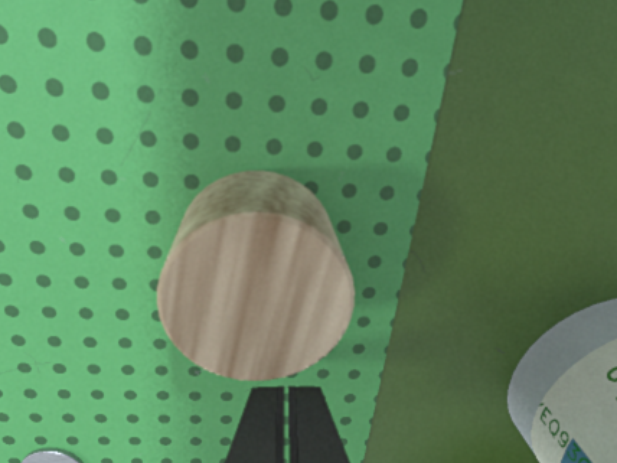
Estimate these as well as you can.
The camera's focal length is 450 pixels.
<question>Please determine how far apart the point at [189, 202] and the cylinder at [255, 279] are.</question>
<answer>approximately 1.4 in</answer>
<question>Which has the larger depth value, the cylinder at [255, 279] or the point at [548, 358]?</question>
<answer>the point at [548, 358]</answer>
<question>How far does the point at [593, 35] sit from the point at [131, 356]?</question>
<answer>approximately 5.8 in</answer>
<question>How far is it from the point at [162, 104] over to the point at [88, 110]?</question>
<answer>approximately 0.7 in</answer>
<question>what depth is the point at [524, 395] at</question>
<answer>approximately 5.7 in</answer>
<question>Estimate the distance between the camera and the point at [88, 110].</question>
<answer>approximately 4.1 in</answer>
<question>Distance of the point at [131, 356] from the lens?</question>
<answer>approximately 5.2 in</answer>
